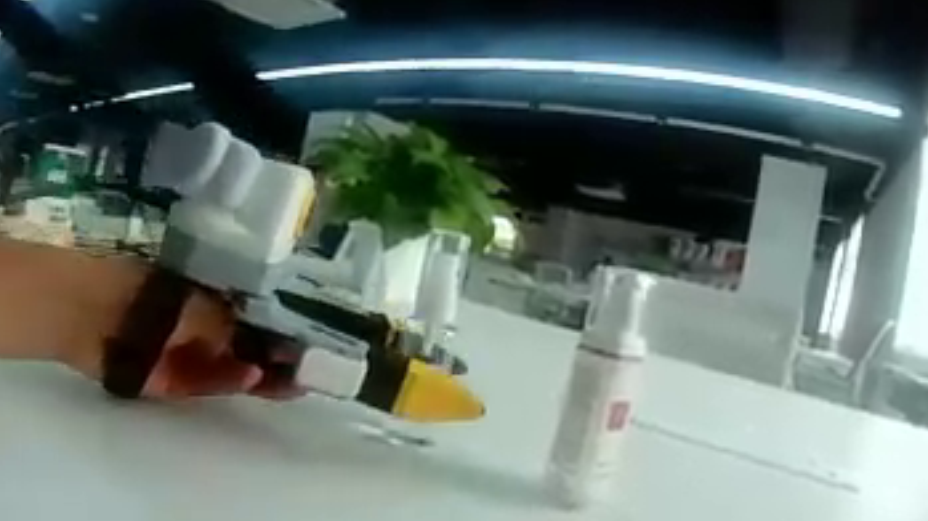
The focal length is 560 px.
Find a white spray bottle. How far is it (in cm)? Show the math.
Position in the image: (591, 386)
Opposite edges: (567, 379), (637, 397)
Span in pixels = √((637 − 567)² + (397 − 379)²) = 72 px
True span ≈ 3.6 cm
Distance = focal length × true span / span in pixels = 560 × 3.6 / 72 = 28.0 cm
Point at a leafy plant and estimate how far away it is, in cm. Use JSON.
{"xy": [408, 179], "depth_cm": 89.6}
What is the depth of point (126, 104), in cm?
458.1
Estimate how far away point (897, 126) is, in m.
3.276
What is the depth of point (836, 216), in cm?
470.7
